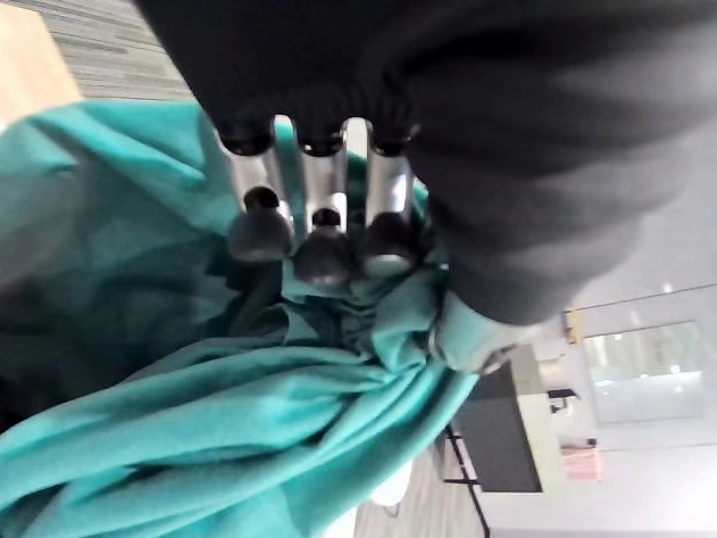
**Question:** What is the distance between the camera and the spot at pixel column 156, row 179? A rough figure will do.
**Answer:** Approximately 16 centimetres

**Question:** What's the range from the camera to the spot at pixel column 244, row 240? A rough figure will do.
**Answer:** Approximately 10 centimetres

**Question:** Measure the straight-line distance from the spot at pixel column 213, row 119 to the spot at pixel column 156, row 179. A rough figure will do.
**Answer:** Approximately 11 centimetres

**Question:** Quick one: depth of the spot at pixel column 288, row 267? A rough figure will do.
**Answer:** Approximately 15 centimetres

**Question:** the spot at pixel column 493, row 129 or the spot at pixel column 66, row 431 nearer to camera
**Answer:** The spot at pixel column 493, row 129

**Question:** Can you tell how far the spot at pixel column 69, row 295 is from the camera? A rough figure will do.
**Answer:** Approximately 17 centimetres

